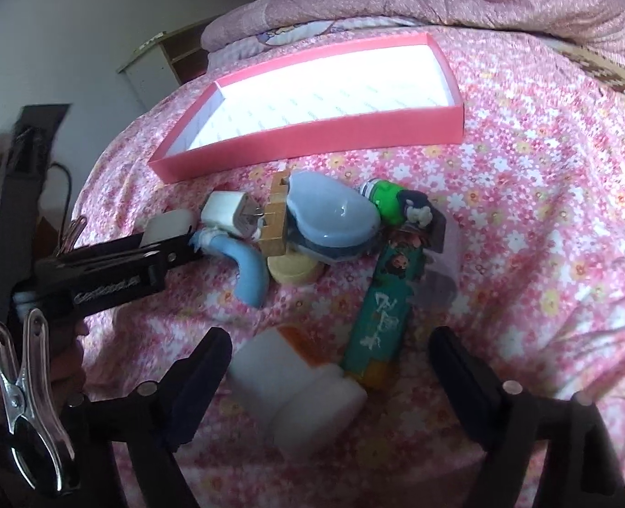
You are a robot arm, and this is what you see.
the spot at (174, 432) or the spot at (283, 31) farther away: spot at (283, 31)
the spot at (332, 393) or the spot at (382, 329) farther away: spot at (382, 329)
the spot at (423, 69) or the spot at (133, 88) farther away: spot at (133, 88)
the spot at (127, 270) distance to camera (millimetres): 116
Euclidean the spot at (127, 270)–the spot at (283, 31) (millimetres): 896
straight-line distance the spot at (382, 329) to the spot at (174, 432) (millimetres): 92
